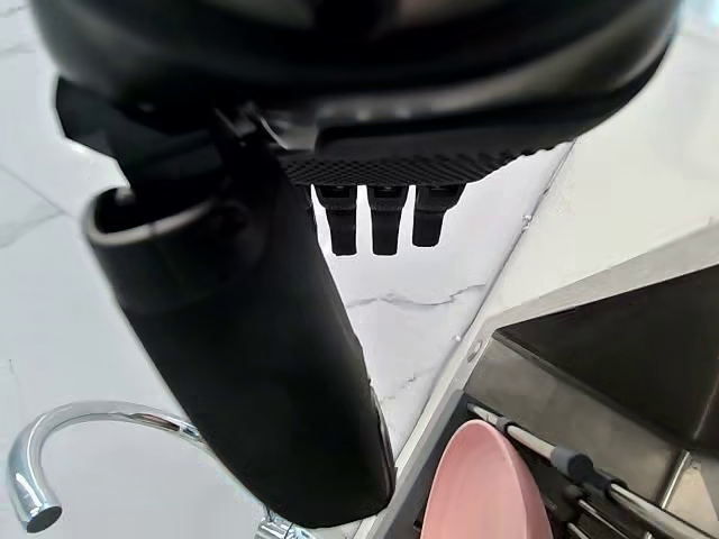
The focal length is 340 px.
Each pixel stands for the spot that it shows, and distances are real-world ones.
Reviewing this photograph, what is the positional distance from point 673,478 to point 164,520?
0.59 m

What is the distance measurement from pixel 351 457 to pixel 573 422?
0.31 m

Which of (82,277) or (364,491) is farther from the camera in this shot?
(82,277)

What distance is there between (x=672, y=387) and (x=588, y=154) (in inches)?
17.68

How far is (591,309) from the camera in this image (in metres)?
0.17

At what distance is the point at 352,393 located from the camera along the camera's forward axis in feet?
0.23

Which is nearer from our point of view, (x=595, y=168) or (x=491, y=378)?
(x=491, y=378)

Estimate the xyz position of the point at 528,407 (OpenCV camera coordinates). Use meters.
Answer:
(0.154, 0.123, 0.313)

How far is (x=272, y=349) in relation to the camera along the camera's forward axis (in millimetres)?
58

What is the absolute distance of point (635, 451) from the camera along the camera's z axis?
0.29 meters

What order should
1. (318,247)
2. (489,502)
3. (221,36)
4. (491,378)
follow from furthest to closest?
(491,378) → (489,502) → (318,247) → (221,36)

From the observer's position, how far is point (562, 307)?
0.19 meters

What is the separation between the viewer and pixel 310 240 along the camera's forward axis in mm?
61

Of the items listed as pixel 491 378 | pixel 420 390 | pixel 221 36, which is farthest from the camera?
pixel 420 390

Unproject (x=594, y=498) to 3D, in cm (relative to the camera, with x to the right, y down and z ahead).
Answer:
(10.5, 10.1, 15.1)

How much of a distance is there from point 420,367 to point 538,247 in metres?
0.25

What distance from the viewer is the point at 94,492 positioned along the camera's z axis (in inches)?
18.63

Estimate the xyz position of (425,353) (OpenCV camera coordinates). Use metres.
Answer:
(0.091, 0.115, 0.493)

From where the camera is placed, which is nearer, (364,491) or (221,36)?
(221,36)

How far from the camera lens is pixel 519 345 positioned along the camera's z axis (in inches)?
11.75

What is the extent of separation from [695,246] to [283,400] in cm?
15.2

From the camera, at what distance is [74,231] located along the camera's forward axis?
513mm

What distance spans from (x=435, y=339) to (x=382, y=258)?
14.6 centimetres
